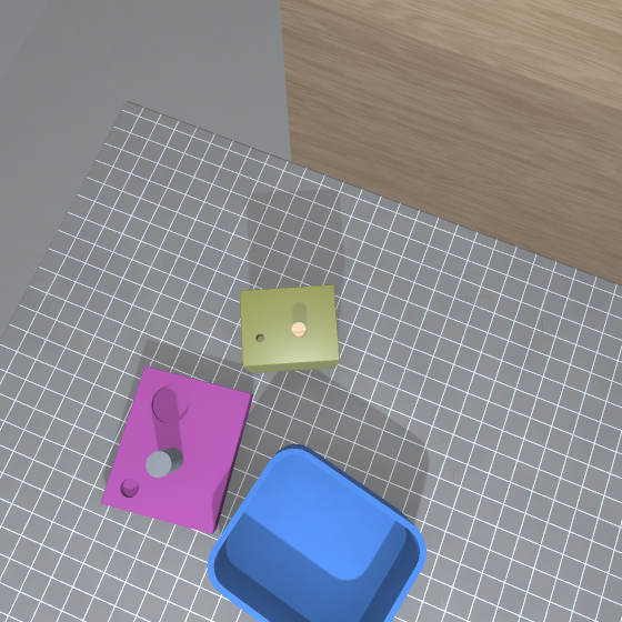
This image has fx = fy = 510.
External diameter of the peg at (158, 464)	1.8 centimetres
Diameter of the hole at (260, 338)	0.6 centimetres
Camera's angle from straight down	11°
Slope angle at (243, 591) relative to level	90°
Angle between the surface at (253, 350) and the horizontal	0°
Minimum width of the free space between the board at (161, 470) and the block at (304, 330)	1.6 centimetres
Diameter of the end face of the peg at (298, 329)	1.0 centimetres
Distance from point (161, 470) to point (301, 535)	12.2 centimetres
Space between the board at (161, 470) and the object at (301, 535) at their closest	0.6 centimetres
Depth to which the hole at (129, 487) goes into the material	0.6 centimetres
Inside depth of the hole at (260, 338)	1.1 centimetres
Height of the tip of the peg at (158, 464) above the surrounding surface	3.5 centimetres
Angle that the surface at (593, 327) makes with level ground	0°
